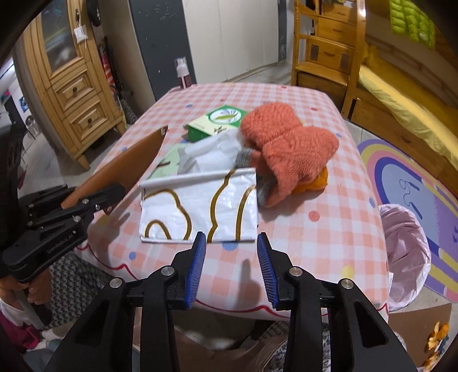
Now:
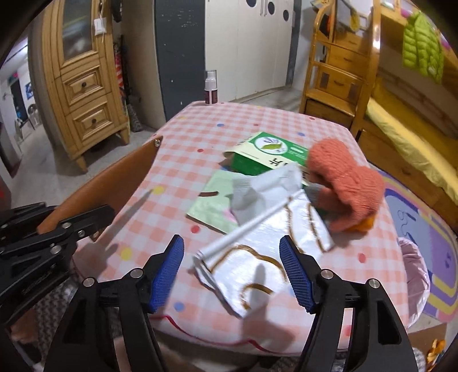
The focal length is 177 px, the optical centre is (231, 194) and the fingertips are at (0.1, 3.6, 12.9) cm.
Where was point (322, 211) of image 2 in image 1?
[257, 176]
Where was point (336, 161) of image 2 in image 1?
[269, 125]
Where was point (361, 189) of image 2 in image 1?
[294, 152]
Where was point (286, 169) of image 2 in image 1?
[222, 135]
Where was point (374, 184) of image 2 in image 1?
[314, 145]
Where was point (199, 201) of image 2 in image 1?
[156, 171]
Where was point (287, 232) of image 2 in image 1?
[219, 190]
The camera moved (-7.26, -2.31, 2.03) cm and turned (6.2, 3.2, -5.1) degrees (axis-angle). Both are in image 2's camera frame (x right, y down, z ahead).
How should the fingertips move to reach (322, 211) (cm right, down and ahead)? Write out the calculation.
Match in image 1: (257, 176)
Lens distortion: too large to triangulate
Depth by eye ≈ 17.4 cm
Right of the camera ≈ 10.0 cm
Down from the camera ≈ 1.8 cm
Offset = (right, down, depth) - fingertips = (10.0, 1.8, 17.4) - (0.1, 3.6, 12.9) = (9.9, -1.8, 4.5) cm
Between the fingers? no
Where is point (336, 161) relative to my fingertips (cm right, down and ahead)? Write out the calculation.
Match in image 1: (269, 125)
Lens distortion: too large to triangulate
Depth by eye ≈ 16.4 cm
Right of the camera ≈ 11.4 cm
Down from the camera ≈ -3.6 cm
Offset = (right, down, depth) - fingertips = (11.4, -3.6, 16.4) - (0.1, 3.6, 12.9) = (11.3, -7.2, 3.5) cm
Between the fingers? no
